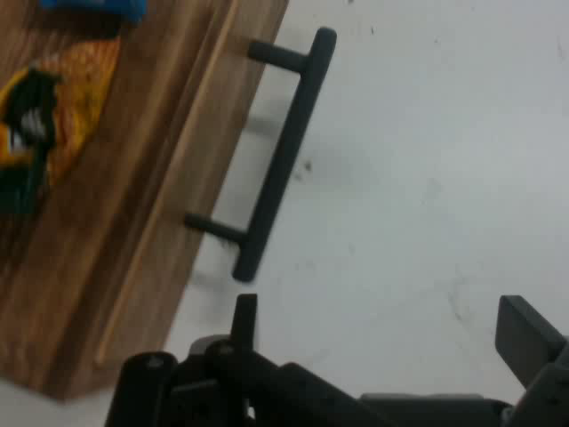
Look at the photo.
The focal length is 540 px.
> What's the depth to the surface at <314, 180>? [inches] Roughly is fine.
16in from the camera.
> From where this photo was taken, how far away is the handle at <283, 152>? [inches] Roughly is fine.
Approximately 14in.
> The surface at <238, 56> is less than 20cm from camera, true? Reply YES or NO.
NO
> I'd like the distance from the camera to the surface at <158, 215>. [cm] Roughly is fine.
30cm, roughly.
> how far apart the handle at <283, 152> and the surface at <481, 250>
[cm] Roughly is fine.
Just about 17cm.
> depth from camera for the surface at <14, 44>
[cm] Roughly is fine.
About 30cm from the camera.
